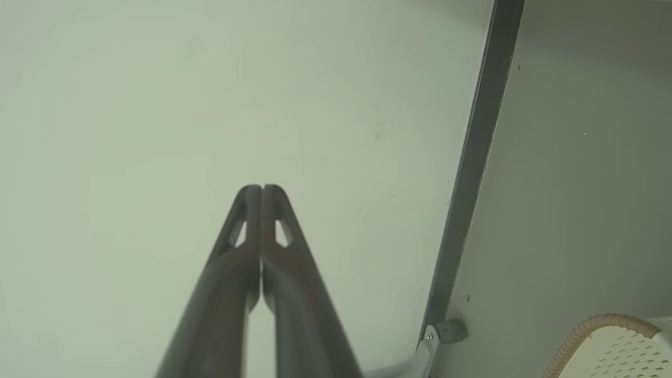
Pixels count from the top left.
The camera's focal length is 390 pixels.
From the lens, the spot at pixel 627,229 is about 52.1cm away.
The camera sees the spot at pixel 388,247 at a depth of 79.7cm.
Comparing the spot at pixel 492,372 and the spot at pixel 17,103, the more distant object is the spot at pixel 492,372.
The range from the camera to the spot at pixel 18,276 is 58.2cm.
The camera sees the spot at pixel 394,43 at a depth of 59.3cm.
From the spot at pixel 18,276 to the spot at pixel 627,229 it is 90.1cm.
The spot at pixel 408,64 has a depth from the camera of 61.6cm.
